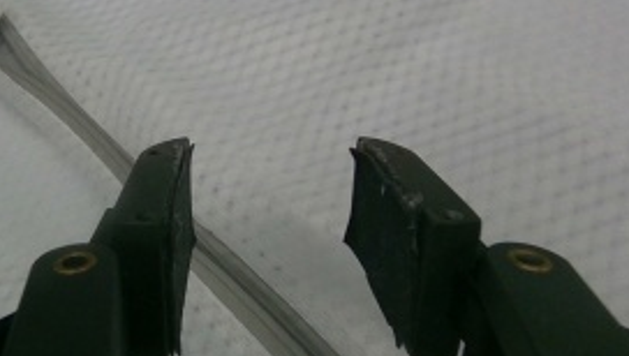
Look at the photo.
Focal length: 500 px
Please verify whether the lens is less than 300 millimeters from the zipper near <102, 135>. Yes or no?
Yes.

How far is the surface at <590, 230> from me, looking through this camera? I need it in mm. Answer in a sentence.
Relative to the camera, the surface at <590, 230> sits at a depth of 160 millimeters.

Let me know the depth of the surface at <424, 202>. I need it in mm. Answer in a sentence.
The surface at <424, 202> sits 82 millimeters from the camera.

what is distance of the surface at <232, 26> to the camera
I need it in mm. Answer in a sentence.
The estimated depth of the surface at <232, 26> from the camera is 196 millimeters.

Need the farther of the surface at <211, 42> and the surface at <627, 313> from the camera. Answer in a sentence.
For the surface at <211, 42> versus the surface at <627, 313>, the deeper object is the surface at <211, 42>.

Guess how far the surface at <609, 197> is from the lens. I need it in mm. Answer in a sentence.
In camera coordinates, the surface at <609, 197> has a depth of 165 millimeters.

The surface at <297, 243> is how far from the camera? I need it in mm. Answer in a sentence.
The camera is separated from the surface at <297, 243> by 155 millimeters.

